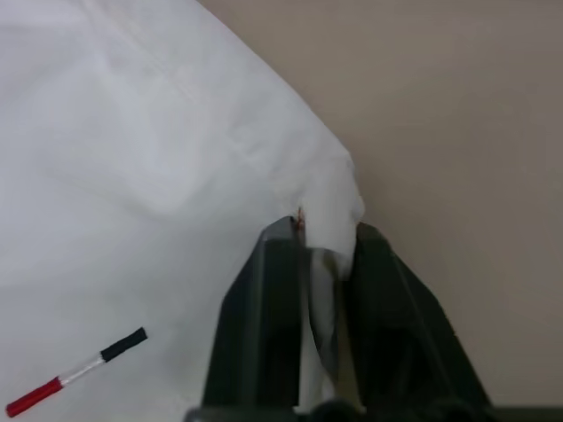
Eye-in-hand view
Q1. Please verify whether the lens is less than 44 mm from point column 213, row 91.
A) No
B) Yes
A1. A)

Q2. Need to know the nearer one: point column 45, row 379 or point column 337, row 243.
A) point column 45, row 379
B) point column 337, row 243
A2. B)

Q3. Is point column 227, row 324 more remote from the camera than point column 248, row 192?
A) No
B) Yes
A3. A)

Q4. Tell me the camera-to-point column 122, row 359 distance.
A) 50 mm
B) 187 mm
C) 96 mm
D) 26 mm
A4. C)

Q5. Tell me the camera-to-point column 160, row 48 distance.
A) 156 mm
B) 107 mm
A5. B)

